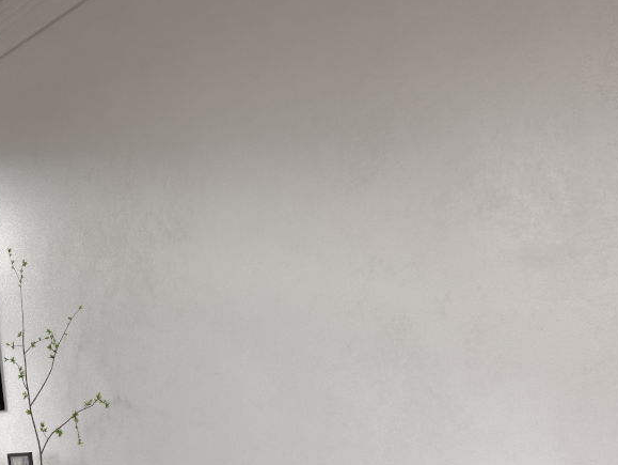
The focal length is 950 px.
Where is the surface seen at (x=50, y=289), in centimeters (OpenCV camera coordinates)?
(-160, 35, 591)

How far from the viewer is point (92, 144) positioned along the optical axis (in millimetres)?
5542

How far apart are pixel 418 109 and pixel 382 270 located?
2.24 feet

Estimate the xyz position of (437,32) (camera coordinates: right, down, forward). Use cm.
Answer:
(50, -78, 374)

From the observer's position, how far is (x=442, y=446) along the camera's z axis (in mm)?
3734

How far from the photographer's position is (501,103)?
3.53 meters

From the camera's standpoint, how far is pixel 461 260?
3.66 m

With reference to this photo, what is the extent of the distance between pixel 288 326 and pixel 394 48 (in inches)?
53.1

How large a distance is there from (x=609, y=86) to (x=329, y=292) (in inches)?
60.8

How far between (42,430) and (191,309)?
1.34 m

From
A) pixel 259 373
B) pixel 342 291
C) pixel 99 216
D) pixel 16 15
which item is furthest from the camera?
pixel 16 15

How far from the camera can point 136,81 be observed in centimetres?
522

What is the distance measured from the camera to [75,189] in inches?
224

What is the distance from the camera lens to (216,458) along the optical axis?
188 inches

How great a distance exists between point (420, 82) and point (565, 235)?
0.90 metres

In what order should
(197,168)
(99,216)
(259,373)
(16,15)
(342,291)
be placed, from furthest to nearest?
(16,15)
(99,216)
(197,168)
(259,373)
(342,291)

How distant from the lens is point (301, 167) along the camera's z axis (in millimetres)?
4299

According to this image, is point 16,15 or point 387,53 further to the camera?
point 16,15

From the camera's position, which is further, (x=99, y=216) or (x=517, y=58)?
(x=99, y=216)

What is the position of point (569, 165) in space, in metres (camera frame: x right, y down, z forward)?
(0.92, -0.24, 3.33)

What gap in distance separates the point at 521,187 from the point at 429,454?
1146mm

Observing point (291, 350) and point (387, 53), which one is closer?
point (387, 53)

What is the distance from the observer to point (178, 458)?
196 inches
